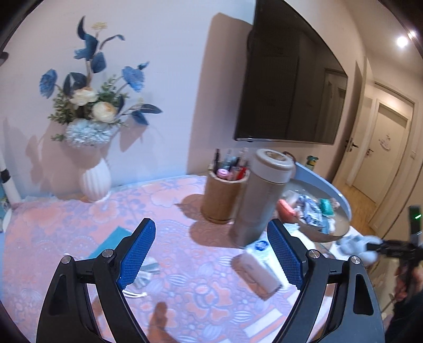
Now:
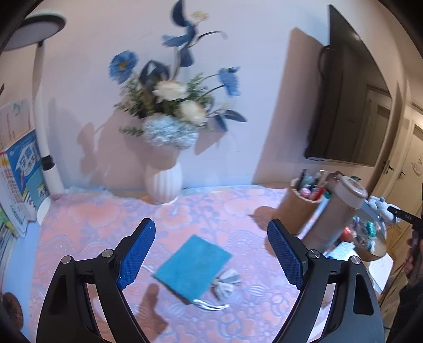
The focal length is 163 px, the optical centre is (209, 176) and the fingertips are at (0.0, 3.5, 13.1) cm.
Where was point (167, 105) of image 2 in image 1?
[86, 110]
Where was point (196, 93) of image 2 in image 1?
[108, 94]
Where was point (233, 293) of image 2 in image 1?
[152, 281]
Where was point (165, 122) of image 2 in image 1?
[80, 125]
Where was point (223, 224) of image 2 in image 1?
[148, 214]
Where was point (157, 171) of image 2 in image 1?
[84, 171]
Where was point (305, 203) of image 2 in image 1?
[223, 185]
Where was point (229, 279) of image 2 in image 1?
[146, 266]
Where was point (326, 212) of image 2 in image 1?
[247, 191]
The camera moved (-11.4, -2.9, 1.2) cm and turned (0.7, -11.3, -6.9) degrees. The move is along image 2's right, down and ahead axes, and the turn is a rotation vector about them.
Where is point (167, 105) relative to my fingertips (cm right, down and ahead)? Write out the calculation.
Match in image 1: (86, 110)
Lens distortion: too large to triangulate
Depth by eye ≈ 28.1 cm
Right of the camera ≈ -8.0 cm
Down from the camera ≈ -13.4 cm
From the fingertips = (right, down, depth) - fingertips = (-8.0, -13.4, 28.1) - (0.0, 3.5, 13.1) = (-8.0, -16.9, 15.0) cm
Is that point where the fingertips would close? no
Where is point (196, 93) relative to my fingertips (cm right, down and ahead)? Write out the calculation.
Match in image 1: (108, 94)
Lens distortion: too large to triangulate
Depth by eye ≈ 29.6 cm
Right of the camera ≈ -2.6 cm
Down from the camera ≈ -16.6 cm
From the fingertips = (right, down, depth) - fingertips = (-2.6, -16.6, 29.6) - (0.0, 3.5, 13.1) = (-2.6, -20.1, 16.5) cm
Is that point where the fingertips would close? no
